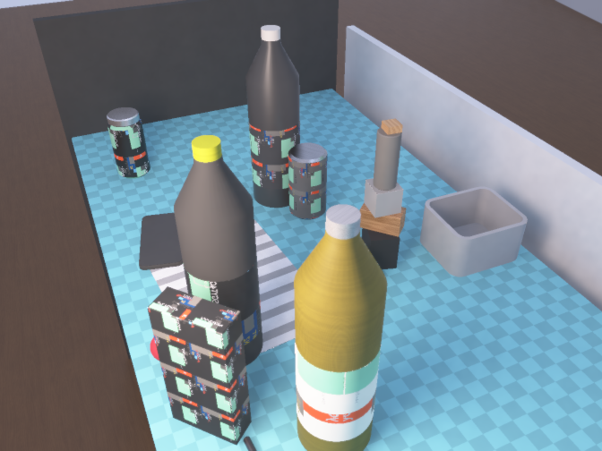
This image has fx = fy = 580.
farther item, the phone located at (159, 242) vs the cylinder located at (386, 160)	the phone
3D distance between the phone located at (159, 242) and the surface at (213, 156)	39.8 cm
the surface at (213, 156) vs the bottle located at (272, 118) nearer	the surface at (213, 156)
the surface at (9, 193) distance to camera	241.6 cm
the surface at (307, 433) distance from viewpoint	63.5 cm
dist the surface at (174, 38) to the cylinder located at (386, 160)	66.2 cm
